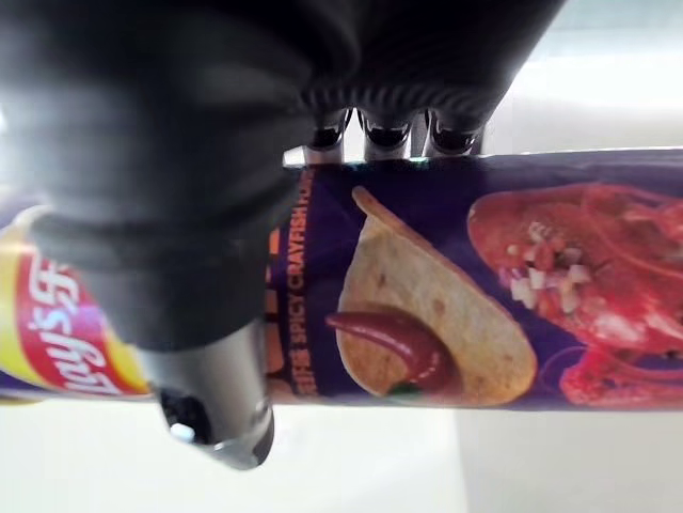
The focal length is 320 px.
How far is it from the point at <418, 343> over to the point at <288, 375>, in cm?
3.5 cm.
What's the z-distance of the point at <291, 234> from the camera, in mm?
84 mm.
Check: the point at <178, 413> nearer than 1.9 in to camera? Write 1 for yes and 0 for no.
0
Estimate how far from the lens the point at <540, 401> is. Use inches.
3.3 in.
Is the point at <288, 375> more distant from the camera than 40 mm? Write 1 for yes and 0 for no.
1
